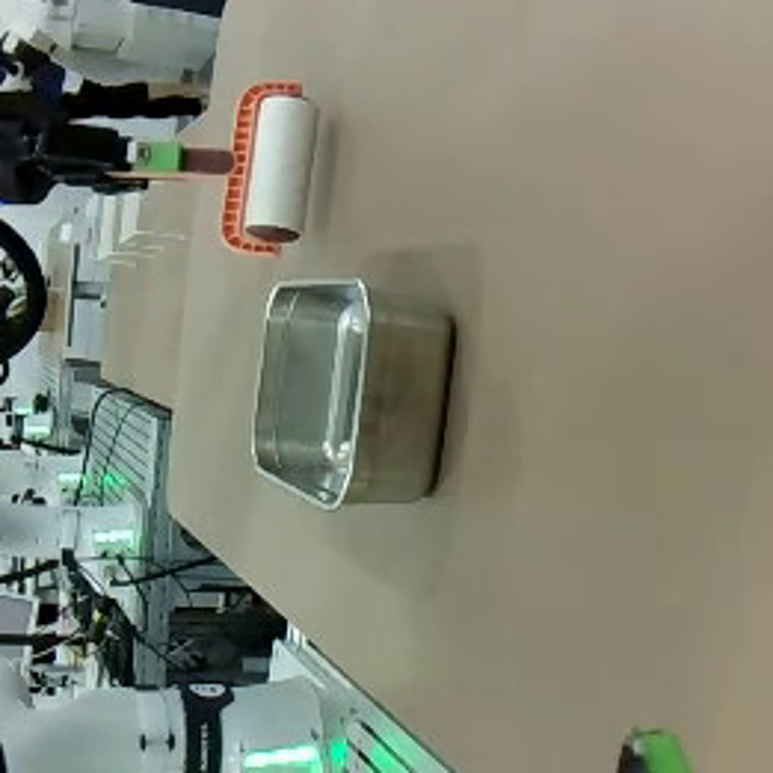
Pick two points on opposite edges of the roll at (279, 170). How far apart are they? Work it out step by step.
Actual size ≈ 11.1 cm
Opposite edges: (270, 242), (289, 95)
Size in the image = sqrt((289 - 270)^2 + (242 - 95)^2) = 148 px
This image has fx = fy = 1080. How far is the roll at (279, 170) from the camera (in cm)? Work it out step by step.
Depth = focal length * actual size / size in the image = 1080 * 11.1 / 148 = 81.0 cm
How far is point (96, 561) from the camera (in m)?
2.228
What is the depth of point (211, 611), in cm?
246.6
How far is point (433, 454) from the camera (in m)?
0.585
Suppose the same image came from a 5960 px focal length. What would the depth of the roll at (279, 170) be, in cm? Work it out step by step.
Depth = focal length * actual size / size in the image = 5960 * 11.1 / 148 = 447.0 cm
